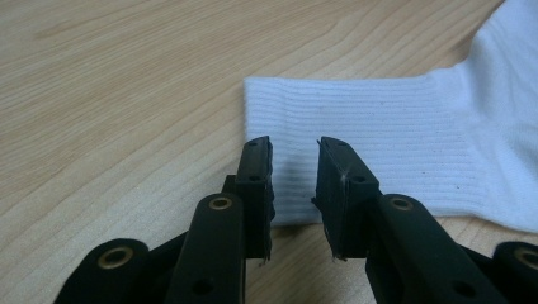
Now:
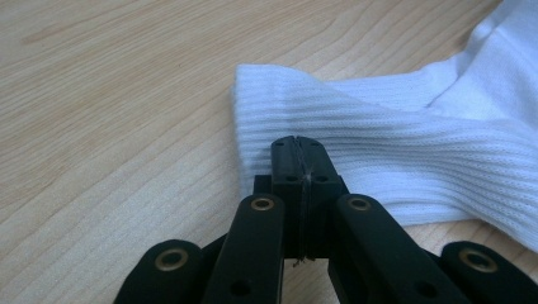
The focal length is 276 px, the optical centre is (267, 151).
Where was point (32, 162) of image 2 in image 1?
[42, 150]
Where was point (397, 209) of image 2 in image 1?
hidden
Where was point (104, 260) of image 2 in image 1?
hidden
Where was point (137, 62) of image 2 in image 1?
[147, 58]
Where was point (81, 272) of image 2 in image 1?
hidden
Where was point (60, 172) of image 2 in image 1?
[69, 160]
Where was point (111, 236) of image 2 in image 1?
[118, 221]
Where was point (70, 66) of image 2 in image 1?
[81, 60]
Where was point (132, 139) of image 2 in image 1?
[141, 130]
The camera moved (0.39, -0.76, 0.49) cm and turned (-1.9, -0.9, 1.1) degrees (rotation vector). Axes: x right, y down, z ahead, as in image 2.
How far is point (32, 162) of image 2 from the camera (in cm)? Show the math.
In image 1: (42, 150)
Lens distortion: small
Without the rotation = (42, 150) rotated by (1.9, 0.9, -1.1) degrees = (49, 145)
Shift in x = 49 - 32 = 17 px
Pixels from centre = 49 - 267 = -218 px
Depth = (focal length * move right - pixels from centre * move ahead) / shift = (276 * 0.39 - (-218) * 0.49) / 17 = (107.64 - (-106.82)) / 17 = 214.46 / 17 = 12.6 cm
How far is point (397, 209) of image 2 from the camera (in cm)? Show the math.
In image 1: hidden, so can't triangulate
Depth ~ 9.5 cm
